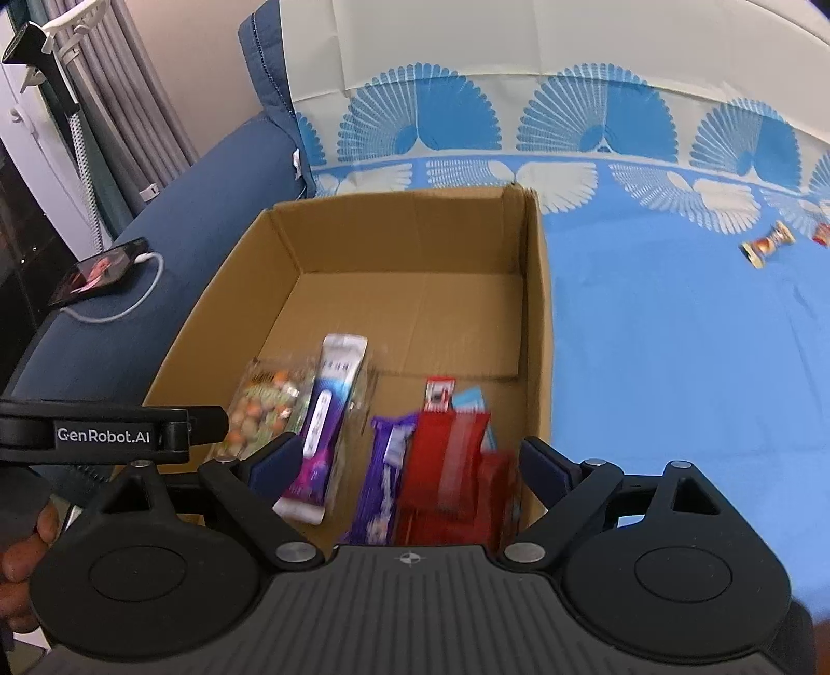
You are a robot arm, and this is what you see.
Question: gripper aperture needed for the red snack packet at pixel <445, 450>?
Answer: 5.1 centimetres wide.

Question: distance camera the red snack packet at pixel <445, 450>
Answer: Approximately 26.6 centimetres.

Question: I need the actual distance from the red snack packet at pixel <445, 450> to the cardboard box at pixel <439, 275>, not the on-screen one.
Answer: Roughly 21.0 centimetres.

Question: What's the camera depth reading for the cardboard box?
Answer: I'd estimate 41.2 centimetres.

